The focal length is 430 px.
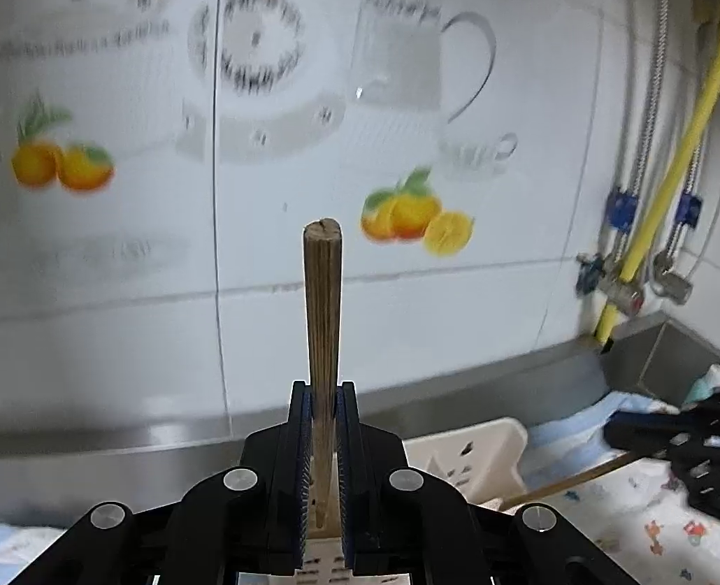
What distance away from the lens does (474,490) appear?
1.110ft

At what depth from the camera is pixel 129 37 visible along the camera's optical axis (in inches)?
7.19

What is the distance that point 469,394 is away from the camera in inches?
15.85

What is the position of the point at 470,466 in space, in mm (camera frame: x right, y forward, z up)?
(91, 321, -140)

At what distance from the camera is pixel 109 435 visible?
0.924 feet

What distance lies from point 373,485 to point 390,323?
0.272 m

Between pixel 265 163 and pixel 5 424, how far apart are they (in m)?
0.295

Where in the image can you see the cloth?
[691,540]

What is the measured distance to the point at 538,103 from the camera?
31.3cm

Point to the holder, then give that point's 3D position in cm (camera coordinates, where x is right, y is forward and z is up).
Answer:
(468, 456), at (8.6, 31.4, -12.8)

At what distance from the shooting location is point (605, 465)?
0.230 m

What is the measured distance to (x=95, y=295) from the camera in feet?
0.796

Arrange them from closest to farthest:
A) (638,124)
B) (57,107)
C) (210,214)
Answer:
(57,107), (210,214), (638,124)

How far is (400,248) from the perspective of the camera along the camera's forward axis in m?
0.323

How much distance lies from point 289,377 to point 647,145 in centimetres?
39.9

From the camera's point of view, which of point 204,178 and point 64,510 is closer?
point 204,178

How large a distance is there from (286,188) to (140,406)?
19.9 cm

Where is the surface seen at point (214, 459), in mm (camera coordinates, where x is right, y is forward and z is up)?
(-112, 308, -132)

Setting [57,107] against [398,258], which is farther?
[398,258]
